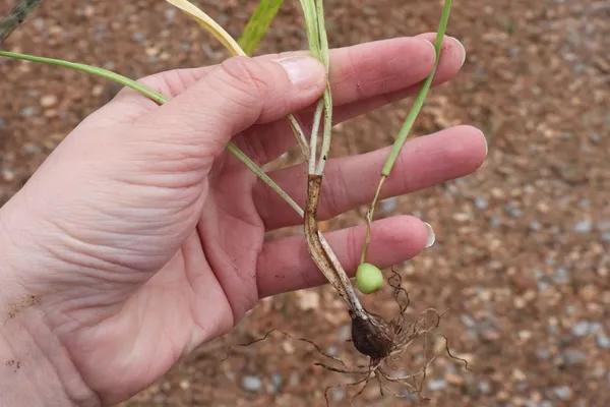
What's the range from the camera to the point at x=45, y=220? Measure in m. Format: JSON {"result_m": 0.336}
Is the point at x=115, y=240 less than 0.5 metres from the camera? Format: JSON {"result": true}
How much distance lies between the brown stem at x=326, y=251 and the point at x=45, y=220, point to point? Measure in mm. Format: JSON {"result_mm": 91}
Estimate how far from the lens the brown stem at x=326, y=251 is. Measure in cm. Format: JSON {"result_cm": 36.6}
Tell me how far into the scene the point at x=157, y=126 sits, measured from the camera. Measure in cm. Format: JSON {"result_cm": 33.4}
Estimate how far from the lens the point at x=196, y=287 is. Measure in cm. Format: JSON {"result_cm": 38.6}
